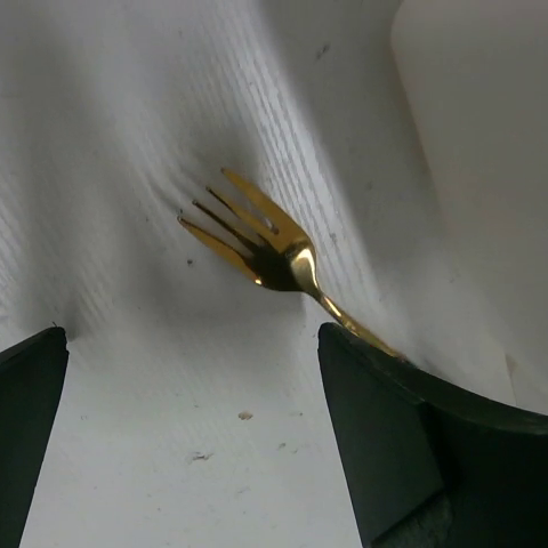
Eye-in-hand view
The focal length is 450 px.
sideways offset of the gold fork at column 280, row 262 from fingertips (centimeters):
right by 3.0
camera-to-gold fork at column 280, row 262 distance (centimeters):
15.1
